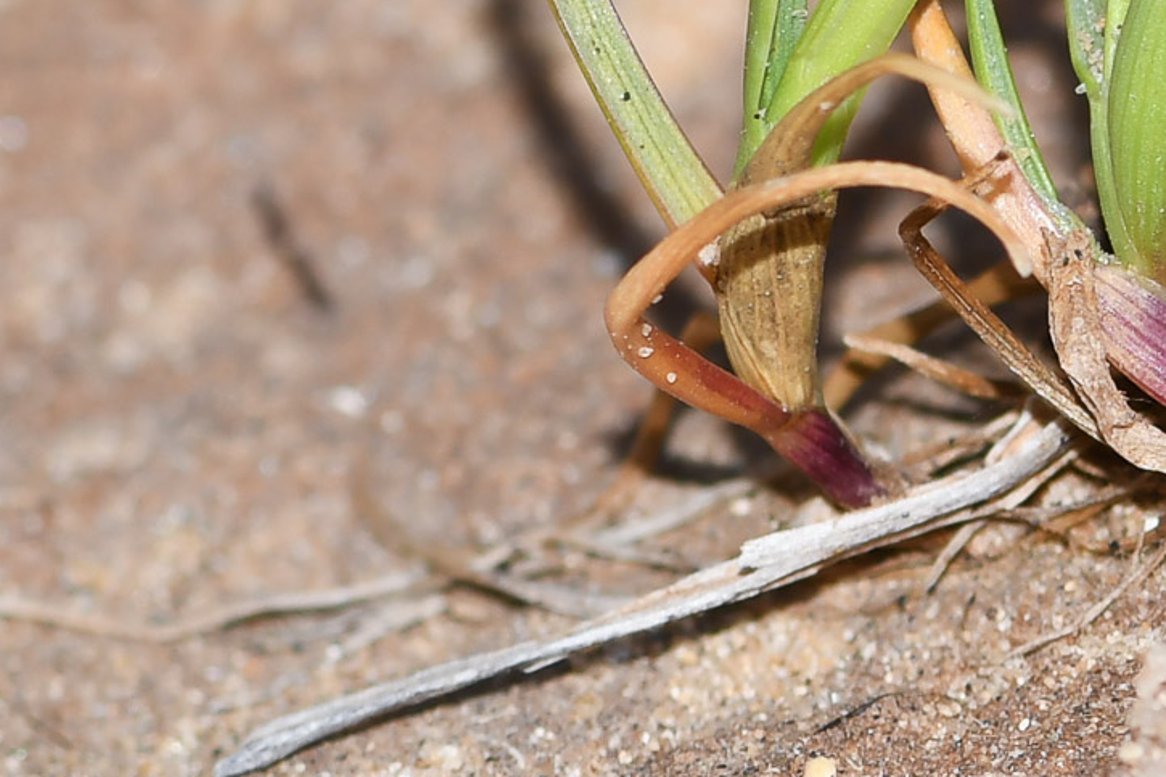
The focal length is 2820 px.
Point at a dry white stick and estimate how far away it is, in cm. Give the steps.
Pixel: (685, 594)
Edge pixels: (214, 768), (1063, 451)
Size in pixels = √((1063 − 214)² + (768 − 451)²) = 906 px
Actual size ≈ 2.8 cm
Depth = focal length × actual size / size in pixels = 2820 × 2.8 / 906 = 8.7 cm
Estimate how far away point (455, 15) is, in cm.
12.5
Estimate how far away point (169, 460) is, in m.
0.107
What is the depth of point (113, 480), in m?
0.107
